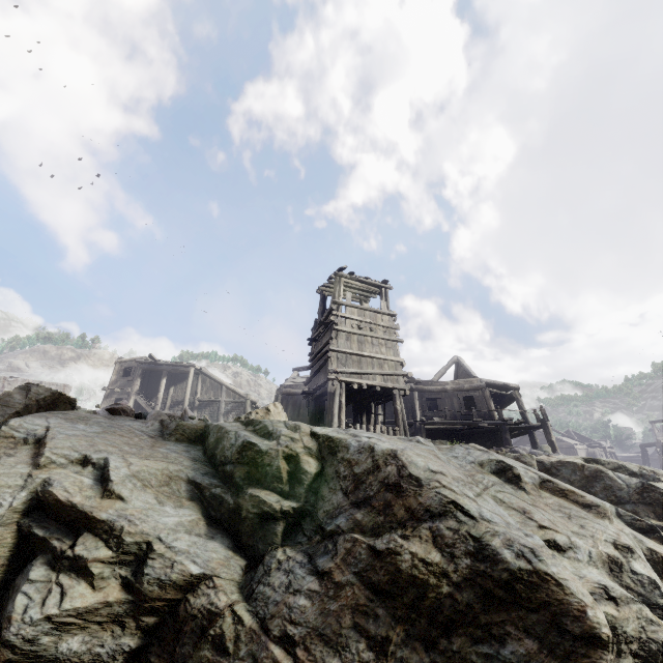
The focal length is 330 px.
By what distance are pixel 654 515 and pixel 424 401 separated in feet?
46.8

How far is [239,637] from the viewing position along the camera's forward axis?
3441 millimetres

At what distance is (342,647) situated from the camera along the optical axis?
125 inches

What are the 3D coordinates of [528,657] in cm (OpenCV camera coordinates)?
(180, 297, 303)

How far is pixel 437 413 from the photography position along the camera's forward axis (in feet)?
71.9

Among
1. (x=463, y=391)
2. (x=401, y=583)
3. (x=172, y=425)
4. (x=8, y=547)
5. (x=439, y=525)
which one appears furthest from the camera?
(x=463, y=391)

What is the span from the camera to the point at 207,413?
30.8 m

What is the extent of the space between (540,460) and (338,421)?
682cm

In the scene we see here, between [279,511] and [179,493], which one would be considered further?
[179,493]

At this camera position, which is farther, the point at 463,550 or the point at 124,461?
the point at 124,461

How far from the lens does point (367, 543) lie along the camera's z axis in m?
3.71

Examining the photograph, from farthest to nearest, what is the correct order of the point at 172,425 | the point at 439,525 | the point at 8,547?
the point at 172,425 > the point at 8,547 > the point at 439,525

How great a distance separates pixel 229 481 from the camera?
5086 mm

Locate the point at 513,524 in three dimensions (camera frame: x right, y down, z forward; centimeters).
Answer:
(218, 232, 398)

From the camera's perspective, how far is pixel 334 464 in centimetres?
489

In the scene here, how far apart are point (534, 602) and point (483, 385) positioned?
68.1ft

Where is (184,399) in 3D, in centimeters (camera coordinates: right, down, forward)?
(-1280, 593, 2895)

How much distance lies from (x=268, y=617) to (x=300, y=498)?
1.33m

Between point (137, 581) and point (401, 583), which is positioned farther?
point (137, 581)

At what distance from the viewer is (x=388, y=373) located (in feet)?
48.2

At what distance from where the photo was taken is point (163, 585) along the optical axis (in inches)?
147

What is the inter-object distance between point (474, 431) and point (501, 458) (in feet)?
48.1

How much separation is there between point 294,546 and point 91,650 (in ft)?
7.31
